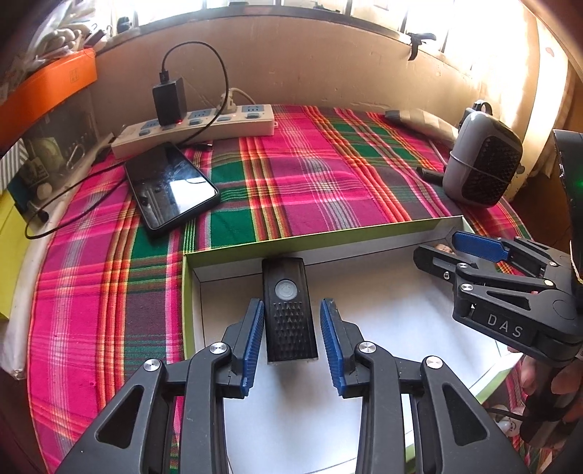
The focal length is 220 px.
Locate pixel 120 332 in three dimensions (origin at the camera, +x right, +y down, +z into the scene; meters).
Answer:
(-0.125, 0.062, 0.120)

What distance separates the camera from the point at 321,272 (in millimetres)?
163

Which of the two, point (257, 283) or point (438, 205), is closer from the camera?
point (257, 283)

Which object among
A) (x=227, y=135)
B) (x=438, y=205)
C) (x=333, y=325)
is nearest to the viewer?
(x=333, y=325)

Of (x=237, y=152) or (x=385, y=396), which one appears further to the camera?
(x=237, y=152)

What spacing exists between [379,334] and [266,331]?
0.078 m

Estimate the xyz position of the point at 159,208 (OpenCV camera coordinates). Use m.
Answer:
(-0.121, -0.037, 0.179)

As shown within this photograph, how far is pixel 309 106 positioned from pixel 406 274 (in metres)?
0.367

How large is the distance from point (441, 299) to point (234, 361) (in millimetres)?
169

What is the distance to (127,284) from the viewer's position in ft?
0.467

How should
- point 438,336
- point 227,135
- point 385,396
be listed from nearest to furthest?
point 385,396 < point 438,336 < point 227,135

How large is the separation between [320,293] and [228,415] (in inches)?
4.01

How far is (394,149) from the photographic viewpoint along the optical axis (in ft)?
1.013

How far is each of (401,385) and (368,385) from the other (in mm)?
14

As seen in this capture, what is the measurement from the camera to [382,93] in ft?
1.315

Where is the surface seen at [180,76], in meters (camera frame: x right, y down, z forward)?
(-0.211, -0.326, 0.294)

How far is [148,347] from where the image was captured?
0.389 ft

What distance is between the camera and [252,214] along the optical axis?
0.191 meters

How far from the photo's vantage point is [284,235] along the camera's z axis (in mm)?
181

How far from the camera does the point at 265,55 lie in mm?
307

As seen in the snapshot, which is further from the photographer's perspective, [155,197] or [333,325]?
[155,197]

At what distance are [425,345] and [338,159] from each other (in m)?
0.227

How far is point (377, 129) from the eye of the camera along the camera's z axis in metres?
0.349
